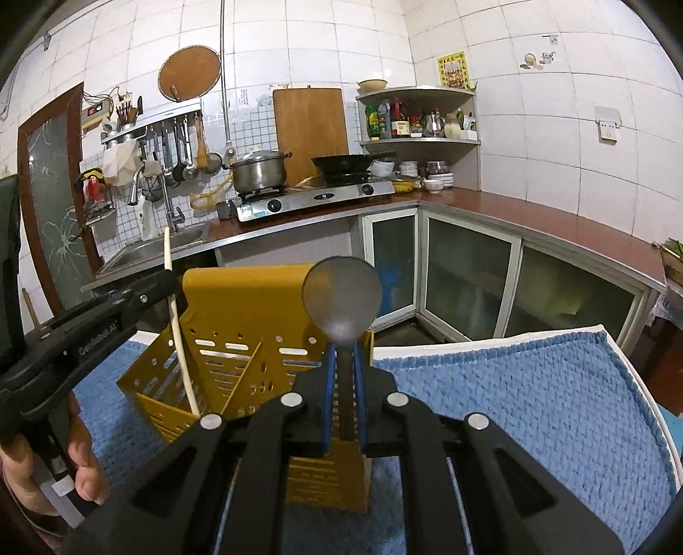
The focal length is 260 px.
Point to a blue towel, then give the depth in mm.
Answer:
(512, 406), 204 mm

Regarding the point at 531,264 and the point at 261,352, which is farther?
the point at 531,264

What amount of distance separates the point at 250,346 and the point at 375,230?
1.017 m

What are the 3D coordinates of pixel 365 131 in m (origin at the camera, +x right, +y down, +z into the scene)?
(0.148, -0.958, 1.497)

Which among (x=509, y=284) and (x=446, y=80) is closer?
(x=509, y=284)

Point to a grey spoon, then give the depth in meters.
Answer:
(342, 295), 0.106 meters

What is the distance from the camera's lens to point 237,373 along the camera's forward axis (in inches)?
7.19

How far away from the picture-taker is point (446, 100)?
1.247 m

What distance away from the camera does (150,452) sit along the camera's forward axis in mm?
172

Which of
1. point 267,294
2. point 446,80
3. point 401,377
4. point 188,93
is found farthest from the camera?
point 446,80

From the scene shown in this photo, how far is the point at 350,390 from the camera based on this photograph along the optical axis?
0.337ft

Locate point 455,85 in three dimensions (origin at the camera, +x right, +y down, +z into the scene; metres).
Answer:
(0.727, -1.251, 1.224)

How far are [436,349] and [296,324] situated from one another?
21.7 centimetres

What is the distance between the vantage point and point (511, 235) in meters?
0.760

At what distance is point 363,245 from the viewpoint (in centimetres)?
112.7

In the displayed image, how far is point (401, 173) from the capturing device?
158.6cm

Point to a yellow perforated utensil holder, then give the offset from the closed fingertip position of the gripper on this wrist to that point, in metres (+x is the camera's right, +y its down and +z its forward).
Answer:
(239, 308), offset (-0.065, -0.019, 0.026)

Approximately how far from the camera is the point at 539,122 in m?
0.867

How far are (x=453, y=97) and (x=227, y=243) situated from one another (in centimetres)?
149.0

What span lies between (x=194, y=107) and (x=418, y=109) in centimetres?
130.7
